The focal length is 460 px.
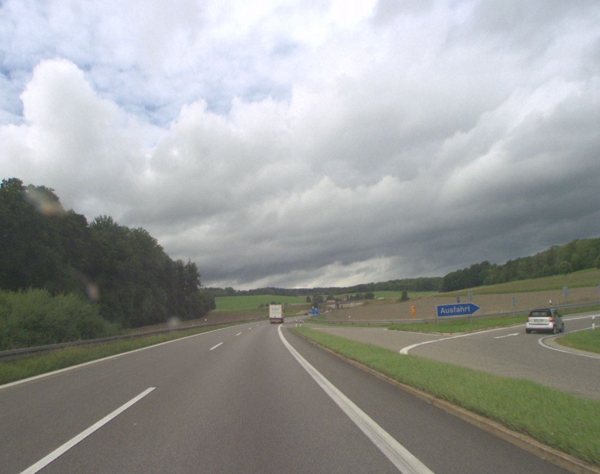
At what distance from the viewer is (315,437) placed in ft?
17.7

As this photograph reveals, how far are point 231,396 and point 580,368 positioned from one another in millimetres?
9509

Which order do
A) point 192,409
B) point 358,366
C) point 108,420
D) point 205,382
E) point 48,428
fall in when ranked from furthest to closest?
point 358,366, point 205,382, point 192,409, point 108,420, point 48,428

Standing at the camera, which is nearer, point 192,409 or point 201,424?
point 201,424

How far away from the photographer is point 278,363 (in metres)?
14.6

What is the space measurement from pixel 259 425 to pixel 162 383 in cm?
500

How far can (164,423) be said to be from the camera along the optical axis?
607 centimetres

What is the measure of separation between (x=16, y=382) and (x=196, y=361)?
5.87 meters

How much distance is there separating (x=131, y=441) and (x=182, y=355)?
12919 mm

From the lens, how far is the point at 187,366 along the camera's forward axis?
13650mm

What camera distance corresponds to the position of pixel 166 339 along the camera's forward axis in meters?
29.5

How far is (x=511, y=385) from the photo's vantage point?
7.66 m

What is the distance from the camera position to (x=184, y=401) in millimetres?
7766

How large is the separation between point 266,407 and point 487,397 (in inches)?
133

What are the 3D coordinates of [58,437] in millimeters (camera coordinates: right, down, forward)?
(-3132, 2525, 5252)

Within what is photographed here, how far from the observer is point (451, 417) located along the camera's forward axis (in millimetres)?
6680

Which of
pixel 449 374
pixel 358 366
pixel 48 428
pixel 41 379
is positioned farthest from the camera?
pixel 358 366

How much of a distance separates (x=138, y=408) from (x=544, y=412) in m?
5.99

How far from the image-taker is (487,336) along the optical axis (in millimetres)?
28054

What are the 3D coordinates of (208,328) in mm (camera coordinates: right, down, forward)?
(-10552, 10175, 49740)

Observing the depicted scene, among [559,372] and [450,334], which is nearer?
[559,372]

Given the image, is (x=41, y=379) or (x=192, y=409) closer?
(x=192, y=409)

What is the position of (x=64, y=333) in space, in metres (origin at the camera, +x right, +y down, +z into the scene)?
(-9.55, 3.79, 17.08)
